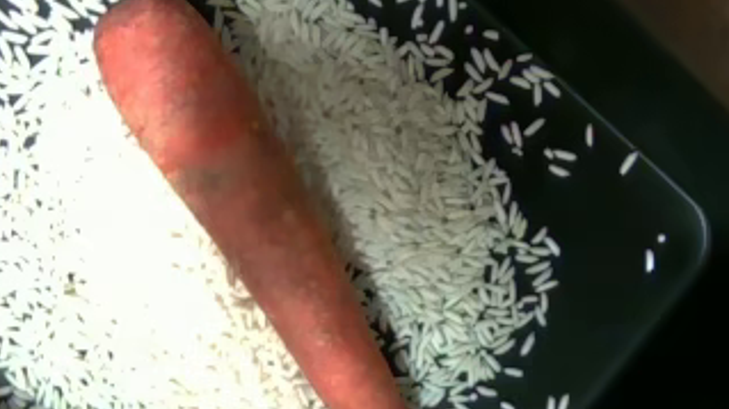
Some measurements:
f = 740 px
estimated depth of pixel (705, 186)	20.0 cm
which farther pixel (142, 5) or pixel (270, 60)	pixel (270, 60)
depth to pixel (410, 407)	20.6 cm
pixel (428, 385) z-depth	20.6 cm
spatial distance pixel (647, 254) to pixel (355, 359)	9.2 cm
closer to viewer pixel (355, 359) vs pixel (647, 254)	pixel (355, 359)
